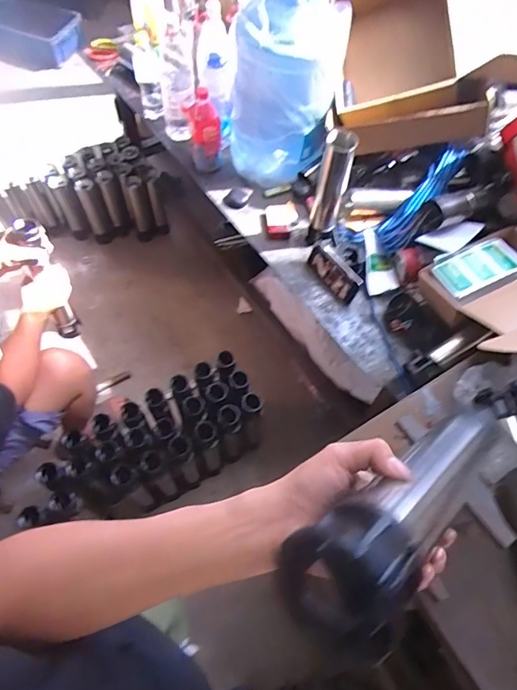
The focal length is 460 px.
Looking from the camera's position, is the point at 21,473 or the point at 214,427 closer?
the point at 214,427

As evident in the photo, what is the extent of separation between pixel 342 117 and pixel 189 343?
945mm

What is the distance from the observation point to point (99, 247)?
1.84 m

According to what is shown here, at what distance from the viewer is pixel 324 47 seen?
3.345 feet

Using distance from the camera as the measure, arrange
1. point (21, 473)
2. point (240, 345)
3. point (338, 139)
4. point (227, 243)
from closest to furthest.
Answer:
point (338, 139) → point (21, 473) → point (240, 345) → point (227, 243)

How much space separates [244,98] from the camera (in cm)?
116.1

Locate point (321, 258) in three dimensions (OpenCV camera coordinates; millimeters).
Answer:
(157, -214, 1132)

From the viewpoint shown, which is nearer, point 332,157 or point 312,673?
point 332,157

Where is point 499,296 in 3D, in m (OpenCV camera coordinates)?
(0.503, -0.102, 0.953)

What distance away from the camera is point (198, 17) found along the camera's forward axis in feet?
3.94

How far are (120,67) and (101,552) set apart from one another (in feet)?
5.09

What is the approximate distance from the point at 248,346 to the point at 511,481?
1.08 metres

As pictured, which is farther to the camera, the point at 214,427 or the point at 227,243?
the point at 227,243

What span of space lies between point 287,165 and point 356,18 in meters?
0.39

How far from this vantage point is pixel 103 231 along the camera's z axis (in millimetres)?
1895

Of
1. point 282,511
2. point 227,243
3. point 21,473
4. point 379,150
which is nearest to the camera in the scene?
point 282,511

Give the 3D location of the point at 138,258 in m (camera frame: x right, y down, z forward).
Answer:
(-0.487, -0.349, 1.847)

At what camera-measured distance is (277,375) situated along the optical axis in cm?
167.7

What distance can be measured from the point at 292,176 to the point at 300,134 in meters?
0.12

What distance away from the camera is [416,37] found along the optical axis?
1183 mm

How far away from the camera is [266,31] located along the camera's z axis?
965 millimetres

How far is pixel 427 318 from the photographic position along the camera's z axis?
1019 mm

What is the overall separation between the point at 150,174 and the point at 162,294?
1.485ft
